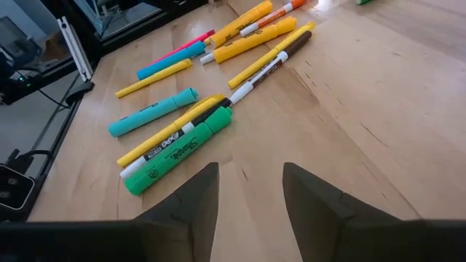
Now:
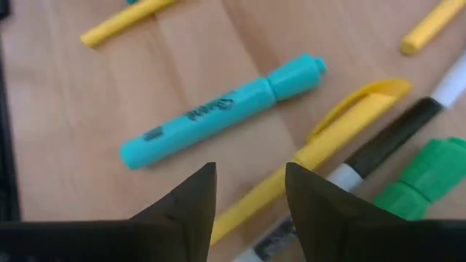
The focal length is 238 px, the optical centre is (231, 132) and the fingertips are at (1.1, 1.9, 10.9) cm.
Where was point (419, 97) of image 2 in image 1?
[224, 97]
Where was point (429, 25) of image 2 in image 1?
[236, 77]
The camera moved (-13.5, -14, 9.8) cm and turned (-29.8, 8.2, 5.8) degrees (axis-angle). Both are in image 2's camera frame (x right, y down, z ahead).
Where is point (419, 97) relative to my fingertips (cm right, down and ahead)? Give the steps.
Match in image 1: (224, 97)
Lens distortion: small
Corrected for the turn = (224, 97) rotated by (29.8, -8.2, -5.8) degrees = (170, -54)
Parallax in x = 170 - 419 = -249 px
Pixels from centre = 170 - 231 = -61 px
Depth = (focal length · move right - pixels from centre · move ahead) / parallax = (238 · (-13.5) - (-61) · 9.8) / (-249) = (-3213 - (-597.8)) / (-249) = -2615.2 / (-249) = 10.5 cm
Right of the camera ≈ 8.5 cm
Down from the camera ≈ -1.6 cm
From the fingertips = (right, down, depth) - fingertips = (8.5, -1.6, 10.5) - (1.1, 1.9, 10.9) = (7.4, -3.5, -0.4) cm
Between the fingers? no
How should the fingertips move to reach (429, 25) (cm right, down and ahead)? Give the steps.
Match in image 1: (236, 77)
Lens distortion: small
Corrected for the turn = (236, 77) rotated by (29.8, -8.2, -5.8) degrees = (181, -88)
Parallax in x = 181 - 429 = -248 px
Pixels from centre = 181 - 231 = -50 px
Depth = (focal length · move right - pixels from centre · move ahead) / parallax = (238 · (-13.5) - (-50) · 9.8) / (-248) = (-3213 - (-490)) / (-248) = -2723 / (-248) = 11.0 cm
Right of the camera ≈ 9.3 cm
Down from the camera ≈ -5.1 cm
From the fingertips = (right, down, depth) - fingertips = (9.3, -5.1, 11.0) - (1.1, 1.9, 10.9) = (8.2, -7.0, 0.1) cm
Between the fingers? no
